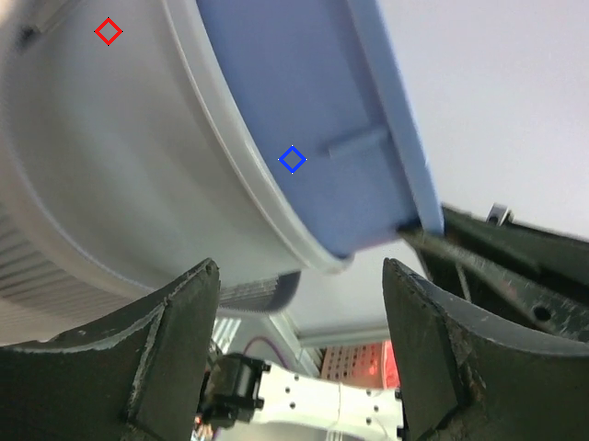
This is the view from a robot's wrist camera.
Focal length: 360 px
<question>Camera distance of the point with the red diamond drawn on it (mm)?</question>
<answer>approximately 141 mm</answer>
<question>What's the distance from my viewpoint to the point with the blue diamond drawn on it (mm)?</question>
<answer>approximately 157 mm</answer>
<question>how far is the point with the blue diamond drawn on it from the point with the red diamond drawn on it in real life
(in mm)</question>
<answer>approximately 89 mm</answer>
